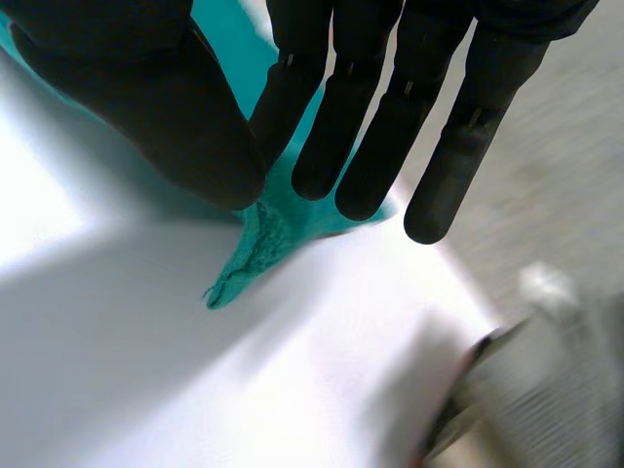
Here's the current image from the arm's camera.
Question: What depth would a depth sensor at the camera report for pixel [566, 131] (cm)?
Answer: 48

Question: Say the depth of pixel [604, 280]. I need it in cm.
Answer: 50

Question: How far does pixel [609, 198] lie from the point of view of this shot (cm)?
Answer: 48

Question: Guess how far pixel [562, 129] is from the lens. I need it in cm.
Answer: 48

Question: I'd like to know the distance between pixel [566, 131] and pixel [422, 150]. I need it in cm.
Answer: 18

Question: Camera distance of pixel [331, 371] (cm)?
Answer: 28

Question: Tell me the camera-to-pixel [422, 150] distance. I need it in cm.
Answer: 56

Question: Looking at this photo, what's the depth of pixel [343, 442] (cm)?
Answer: 26

